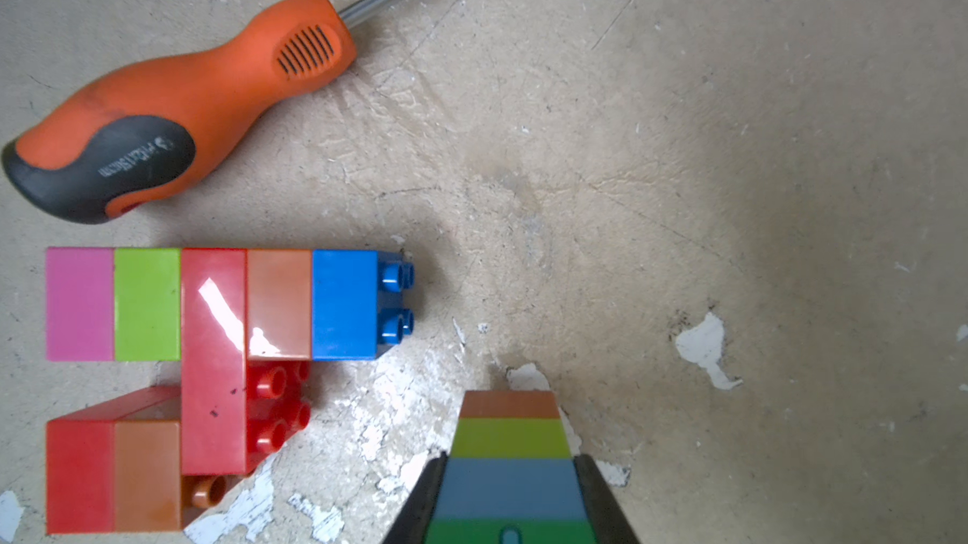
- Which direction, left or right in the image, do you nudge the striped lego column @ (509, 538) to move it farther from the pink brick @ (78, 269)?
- right
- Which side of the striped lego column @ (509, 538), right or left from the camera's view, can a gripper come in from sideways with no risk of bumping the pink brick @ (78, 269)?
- right
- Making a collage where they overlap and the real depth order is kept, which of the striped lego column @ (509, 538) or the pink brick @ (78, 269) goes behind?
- the pink brick
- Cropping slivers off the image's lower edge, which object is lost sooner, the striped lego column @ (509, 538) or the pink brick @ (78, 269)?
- the striped lego column
